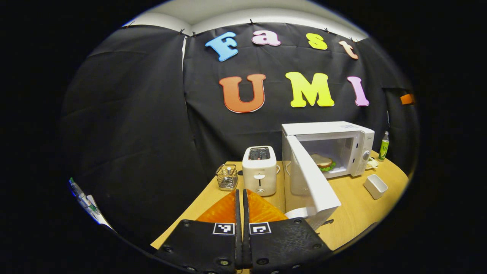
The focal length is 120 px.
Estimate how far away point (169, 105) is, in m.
0.62
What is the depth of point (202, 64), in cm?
69.6
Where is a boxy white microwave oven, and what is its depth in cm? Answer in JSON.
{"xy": [308, 199], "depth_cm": 11.1}
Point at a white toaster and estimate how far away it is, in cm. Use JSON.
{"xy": [259, 163], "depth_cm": 38.2}
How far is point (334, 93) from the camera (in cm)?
63.6
